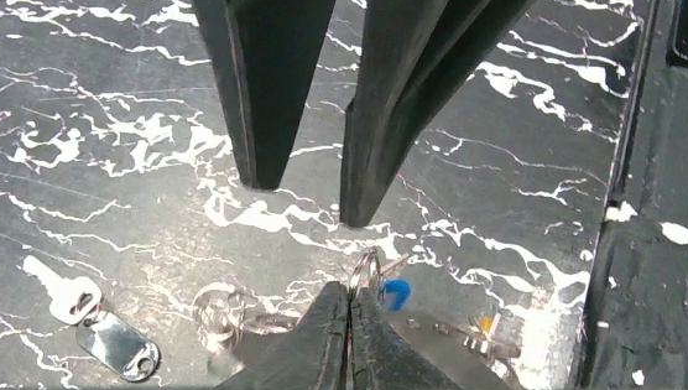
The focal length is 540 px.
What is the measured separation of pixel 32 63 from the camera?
376 millimetres

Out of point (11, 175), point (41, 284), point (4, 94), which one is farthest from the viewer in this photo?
point (4, 94)

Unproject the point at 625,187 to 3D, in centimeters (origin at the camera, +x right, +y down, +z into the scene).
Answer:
(16.8, -0.4, 31.4)

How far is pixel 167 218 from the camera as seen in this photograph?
0.309 meters

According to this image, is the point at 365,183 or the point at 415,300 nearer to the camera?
the point at 365,183

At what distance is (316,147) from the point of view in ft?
1.088

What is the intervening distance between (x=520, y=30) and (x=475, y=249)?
0.580 ft

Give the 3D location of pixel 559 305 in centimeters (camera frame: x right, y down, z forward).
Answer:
(11.4, 5.8, 27.5)

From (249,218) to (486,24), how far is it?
8.07 inches

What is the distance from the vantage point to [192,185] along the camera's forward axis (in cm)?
32.0

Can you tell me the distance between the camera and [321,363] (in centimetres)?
8.6

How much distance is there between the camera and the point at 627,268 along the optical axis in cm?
28.7

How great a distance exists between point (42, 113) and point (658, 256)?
1.264ft

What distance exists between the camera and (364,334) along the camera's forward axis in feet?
0.329

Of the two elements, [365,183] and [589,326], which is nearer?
[365,183]

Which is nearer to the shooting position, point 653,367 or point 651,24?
point 653,367

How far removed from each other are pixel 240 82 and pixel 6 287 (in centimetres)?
24.3

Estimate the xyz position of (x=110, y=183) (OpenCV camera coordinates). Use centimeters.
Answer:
(-13.9, -0.6, 32.2)

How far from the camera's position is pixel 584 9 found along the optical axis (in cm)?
38.9

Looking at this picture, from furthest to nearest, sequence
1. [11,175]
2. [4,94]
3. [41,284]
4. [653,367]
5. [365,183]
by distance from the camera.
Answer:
[4,94], [11,175], [41,284], [653,367], [365,183]

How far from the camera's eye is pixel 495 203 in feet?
1.009

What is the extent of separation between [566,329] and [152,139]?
10.43 inches

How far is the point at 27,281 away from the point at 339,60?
0.232m
